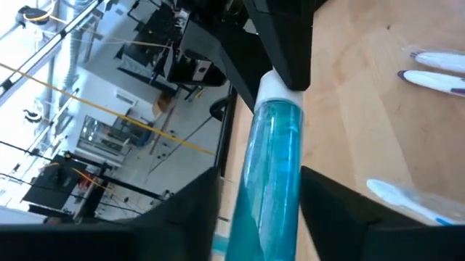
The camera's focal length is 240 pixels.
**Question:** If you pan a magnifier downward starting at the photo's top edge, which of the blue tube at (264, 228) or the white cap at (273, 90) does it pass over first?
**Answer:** The white cap.

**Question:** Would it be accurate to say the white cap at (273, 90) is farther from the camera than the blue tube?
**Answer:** Yes.

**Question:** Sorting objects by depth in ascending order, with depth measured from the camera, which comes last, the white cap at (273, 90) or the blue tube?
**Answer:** The white cap.

